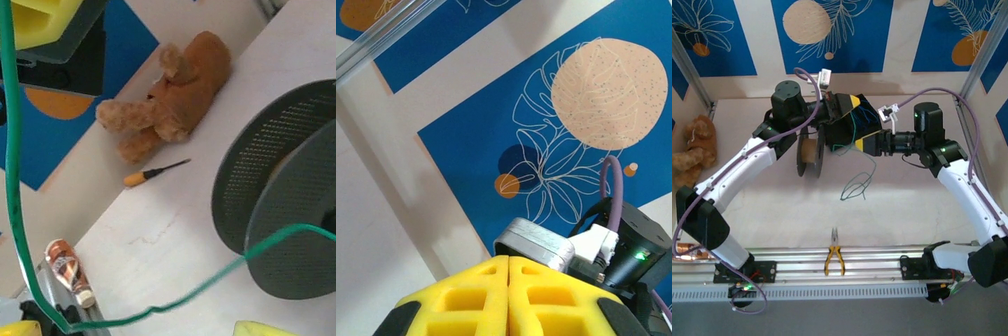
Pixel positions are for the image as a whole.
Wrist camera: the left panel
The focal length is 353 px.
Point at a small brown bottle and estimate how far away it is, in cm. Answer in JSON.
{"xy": [67, 271], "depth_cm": 69.3}
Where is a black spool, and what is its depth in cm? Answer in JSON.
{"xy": [314, 221], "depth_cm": 29.3}
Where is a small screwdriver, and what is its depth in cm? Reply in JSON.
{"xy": [157, 172], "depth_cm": 71.6}
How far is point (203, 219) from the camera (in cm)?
56.5
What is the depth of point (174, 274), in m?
0.546
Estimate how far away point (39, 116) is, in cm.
71.1
